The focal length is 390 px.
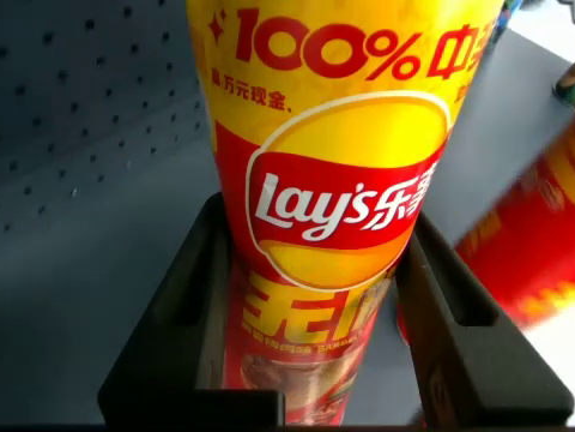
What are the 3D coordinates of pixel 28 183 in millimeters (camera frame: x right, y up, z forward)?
(-196, 25, 295)

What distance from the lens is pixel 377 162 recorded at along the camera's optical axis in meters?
0.07

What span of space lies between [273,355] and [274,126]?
0.227ft

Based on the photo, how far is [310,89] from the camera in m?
0.06

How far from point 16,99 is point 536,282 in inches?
12.47

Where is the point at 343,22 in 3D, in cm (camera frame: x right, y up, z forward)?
(0.7, 2.6, 5.3)

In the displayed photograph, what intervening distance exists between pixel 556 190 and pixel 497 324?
10.6cm

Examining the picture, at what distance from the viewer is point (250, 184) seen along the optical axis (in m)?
0.08

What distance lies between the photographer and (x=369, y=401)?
26.2 centimetres

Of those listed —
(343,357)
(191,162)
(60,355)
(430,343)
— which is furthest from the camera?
(191,162)

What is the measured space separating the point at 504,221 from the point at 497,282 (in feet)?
0.10

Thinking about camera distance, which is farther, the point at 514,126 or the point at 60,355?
the point at 514,126

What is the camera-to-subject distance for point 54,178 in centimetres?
31.0

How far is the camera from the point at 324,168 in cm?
6.9

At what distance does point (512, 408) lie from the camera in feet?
0.20

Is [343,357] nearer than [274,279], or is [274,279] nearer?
[274,279]

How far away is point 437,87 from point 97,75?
0.28m

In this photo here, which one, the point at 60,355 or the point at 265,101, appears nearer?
the point at 265,101

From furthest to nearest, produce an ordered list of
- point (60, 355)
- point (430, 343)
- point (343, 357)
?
point (60, 355) → point (343, 357) → point (430, 343)

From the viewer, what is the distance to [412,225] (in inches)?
3.56

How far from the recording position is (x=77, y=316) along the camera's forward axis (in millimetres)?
283

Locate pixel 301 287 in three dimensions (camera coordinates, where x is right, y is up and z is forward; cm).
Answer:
(0.3, -1.6, 9.0)

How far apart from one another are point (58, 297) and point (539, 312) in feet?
1.01
